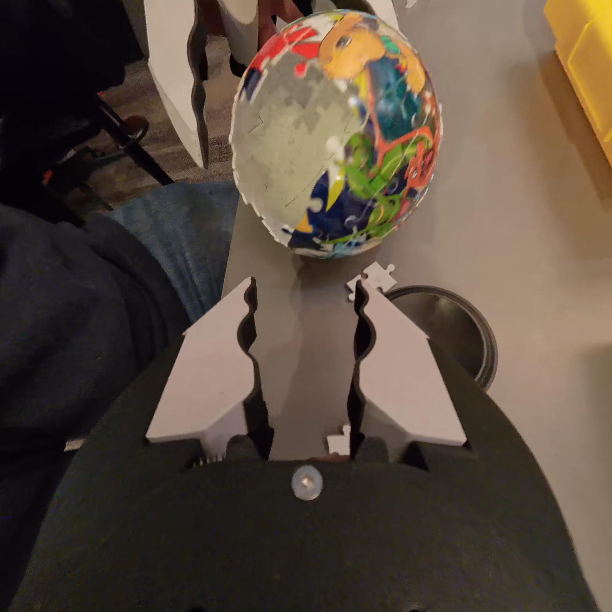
The grey table at <496, 215>: more than 40 centimeters from the lens or not? Answer: No.
Give me the depth of point <357, 408>. No need to be exact. Answer: That's 7 centimeters.
Check whether the distance from the camera to point <357, 224> is below 22 centimeters. Answer: Yes.
